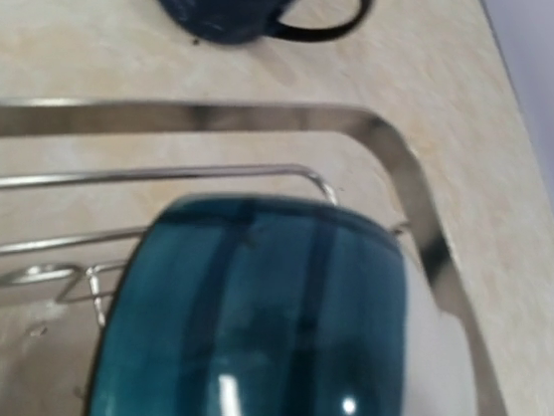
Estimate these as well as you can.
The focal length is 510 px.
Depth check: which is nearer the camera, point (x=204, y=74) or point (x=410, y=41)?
point (x=204, y=74)
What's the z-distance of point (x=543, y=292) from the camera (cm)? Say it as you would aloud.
thirty-six centimetres
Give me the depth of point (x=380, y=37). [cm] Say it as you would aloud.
thirty-seven centimetres
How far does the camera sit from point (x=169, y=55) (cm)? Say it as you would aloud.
twenty-six centimetres
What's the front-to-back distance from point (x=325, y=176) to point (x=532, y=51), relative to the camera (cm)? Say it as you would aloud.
nineteen centimetres
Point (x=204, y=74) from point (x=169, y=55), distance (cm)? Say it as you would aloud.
two centimetres
